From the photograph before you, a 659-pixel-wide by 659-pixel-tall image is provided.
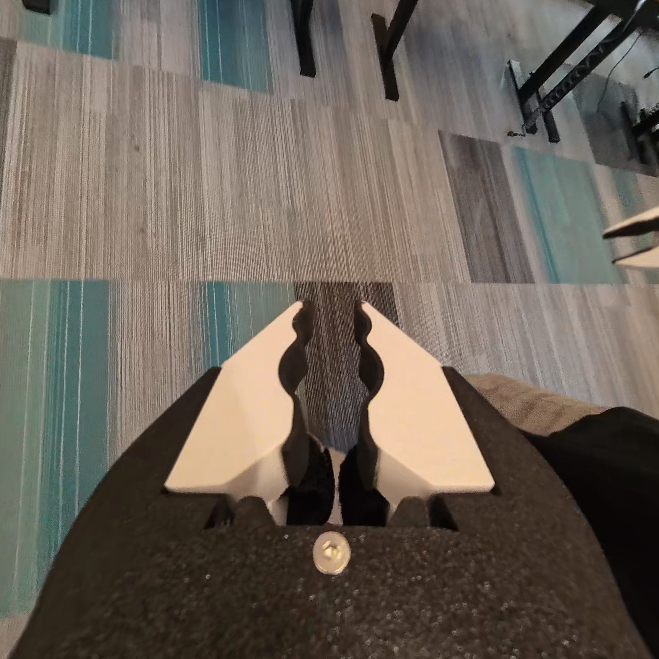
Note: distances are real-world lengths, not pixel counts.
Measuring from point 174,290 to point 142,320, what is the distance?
146 millimetres

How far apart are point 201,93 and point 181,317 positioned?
99.5 centimetres

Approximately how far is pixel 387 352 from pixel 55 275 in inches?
51.31

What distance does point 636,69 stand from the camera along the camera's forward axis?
281.9 cm

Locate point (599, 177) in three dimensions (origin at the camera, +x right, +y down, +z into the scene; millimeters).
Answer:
(1923, -1078, 2189)

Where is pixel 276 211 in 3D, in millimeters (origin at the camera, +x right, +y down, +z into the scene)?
(-221, -496, 1327)

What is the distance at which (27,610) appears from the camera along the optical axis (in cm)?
80.6

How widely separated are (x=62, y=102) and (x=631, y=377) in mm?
3034

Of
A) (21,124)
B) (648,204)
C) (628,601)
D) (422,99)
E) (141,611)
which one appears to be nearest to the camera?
(141,611)

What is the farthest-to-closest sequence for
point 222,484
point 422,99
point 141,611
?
point 422,99 → point 222,484 → point 141,611

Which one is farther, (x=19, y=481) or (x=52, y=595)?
(x=19, y=481)

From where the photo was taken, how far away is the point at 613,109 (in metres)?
2.499

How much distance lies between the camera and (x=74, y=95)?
46.83 inches

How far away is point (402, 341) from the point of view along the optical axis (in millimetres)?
107

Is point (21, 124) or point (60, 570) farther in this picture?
point (21, 124)

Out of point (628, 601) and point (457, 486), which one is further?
point (628, 601)

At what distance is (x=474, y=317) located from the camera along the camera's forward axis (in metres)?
1.518

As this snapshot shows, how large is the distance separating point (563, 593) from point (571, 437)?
1.172 feet

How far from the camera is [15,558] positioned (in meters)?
0.825

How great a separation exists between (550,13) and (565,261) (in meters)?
2.286

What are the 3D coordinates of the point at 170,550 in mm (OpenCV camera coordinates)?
(-26, 37, 51)

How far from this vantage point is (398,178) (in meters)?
1.588

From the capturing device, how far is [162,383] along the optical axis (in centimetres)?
103.4
